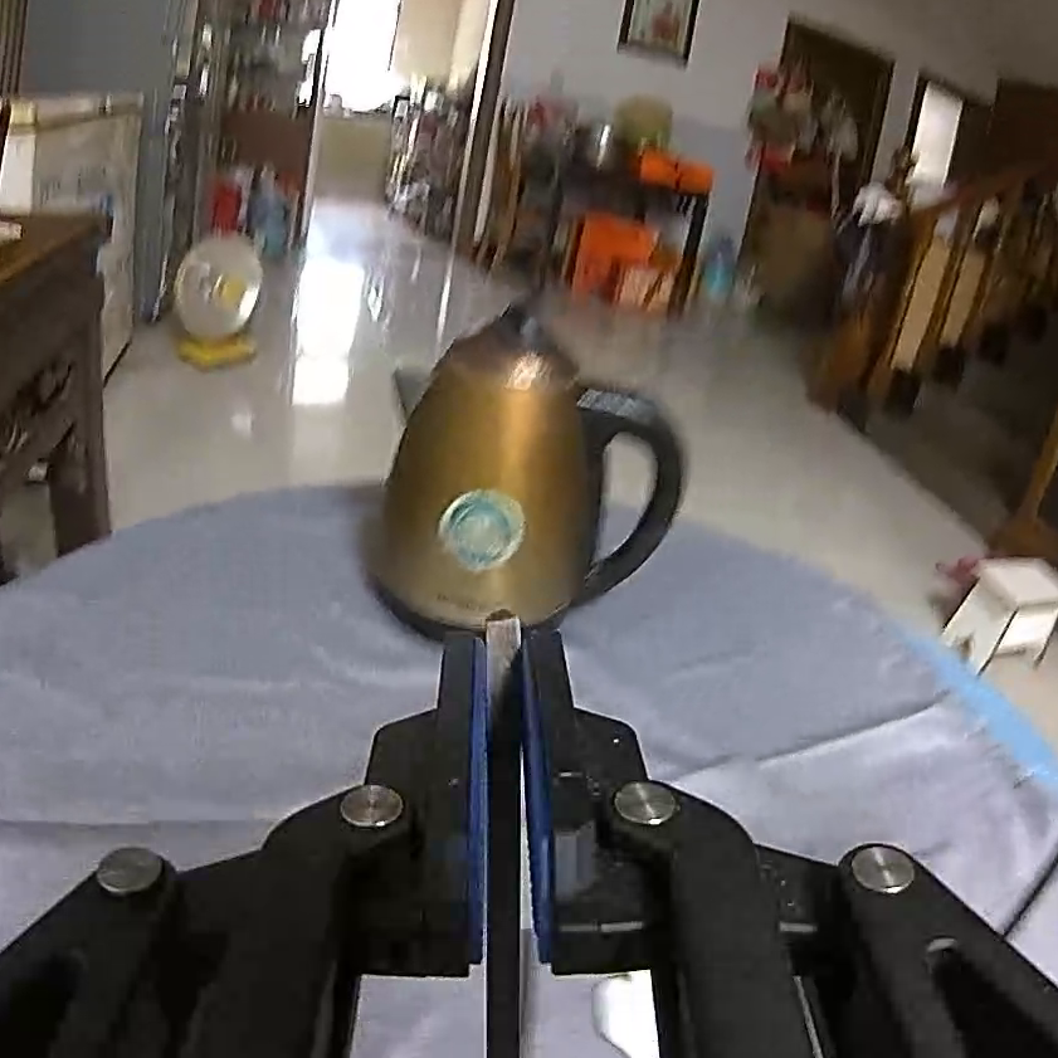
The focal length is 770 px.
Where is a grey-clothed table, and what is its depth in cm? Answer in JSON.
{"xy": [190, 701], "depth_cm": 43.9}
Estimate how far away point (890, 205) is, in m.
2.732
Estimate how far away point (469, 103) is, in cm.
441.0
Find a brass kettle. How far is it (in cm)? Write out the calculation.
Location: (492, 512)
Edges: (370, 556), (648, 398)
Span in the image = √((648 − 370)² + (556 − 398)²) = 320 px
Actual span ≈ 22.9 cm
Depth = focal length × actual span / span in the image = 770 × 22.9 / 320 = 55.1 cm
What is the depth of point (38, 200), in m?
1.365
